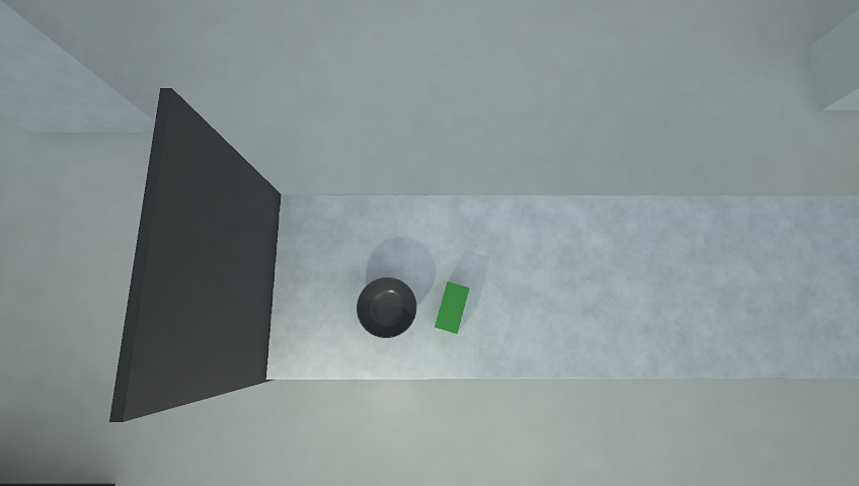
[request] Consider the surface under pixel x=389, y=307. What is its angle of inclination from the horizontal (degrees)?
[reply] 0
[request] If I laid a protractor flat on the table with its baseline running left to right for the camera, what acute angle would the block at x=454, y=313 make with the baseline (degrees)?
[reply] 74
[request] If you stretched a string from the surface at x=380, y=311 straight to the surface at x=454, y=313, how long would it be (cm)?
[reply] 20.8
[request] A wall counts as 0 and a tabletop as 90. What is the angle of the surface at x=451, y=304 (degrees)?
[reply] 90
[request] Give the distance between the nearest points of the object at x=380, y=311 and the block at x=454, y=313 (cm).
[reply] 5.7
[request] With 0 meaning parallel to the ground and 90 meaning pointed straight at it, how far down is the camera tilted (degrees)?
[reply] 78
